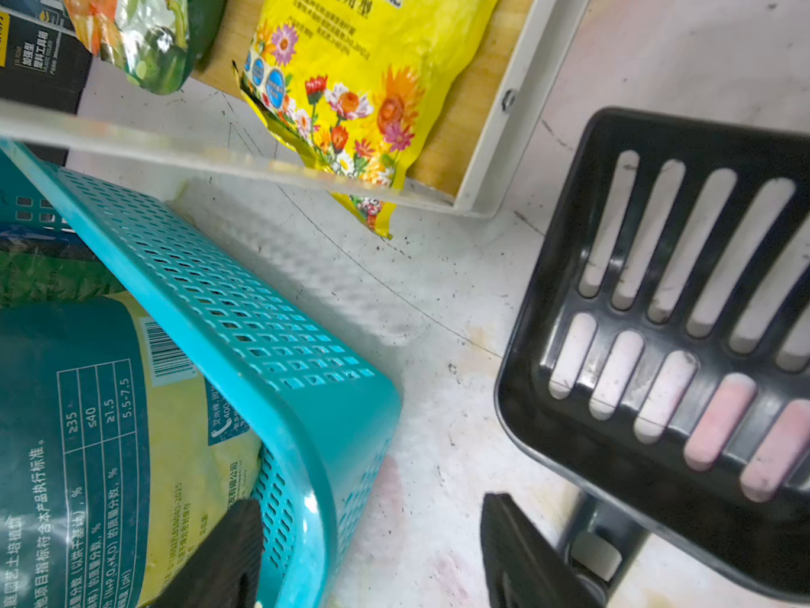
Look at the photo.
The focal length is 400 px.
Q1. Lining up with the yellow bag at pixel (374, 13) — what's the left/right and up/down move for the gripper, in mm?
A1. right: 1; up: 107

